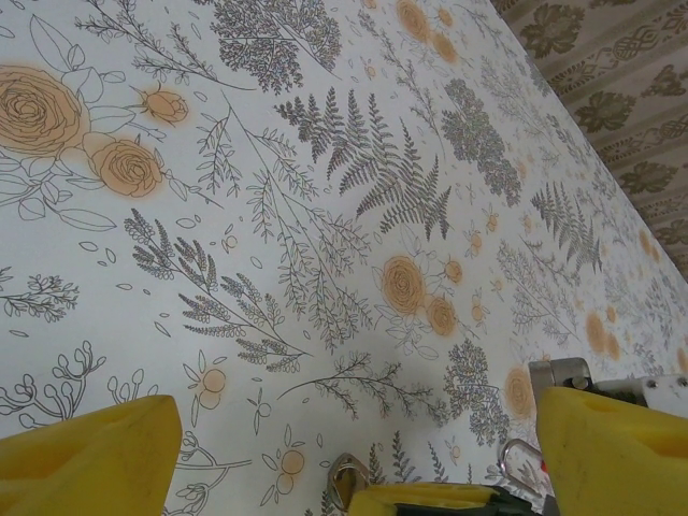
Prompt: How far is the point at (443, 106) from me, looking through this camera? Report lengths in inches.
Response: 14 inches

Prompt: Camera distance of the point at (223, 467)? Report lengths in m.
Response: 0.19 metres

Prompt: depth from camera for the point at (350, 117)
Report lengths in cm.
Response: 29 centimetres

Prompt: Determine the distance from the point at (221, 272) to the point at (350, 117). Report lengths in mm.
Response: 145 millimetres

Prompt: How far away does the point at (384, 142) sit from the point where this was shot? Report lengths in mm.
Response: 301 millimetres

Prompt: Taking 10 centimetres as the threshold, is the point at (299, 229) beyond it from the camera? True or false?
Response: True

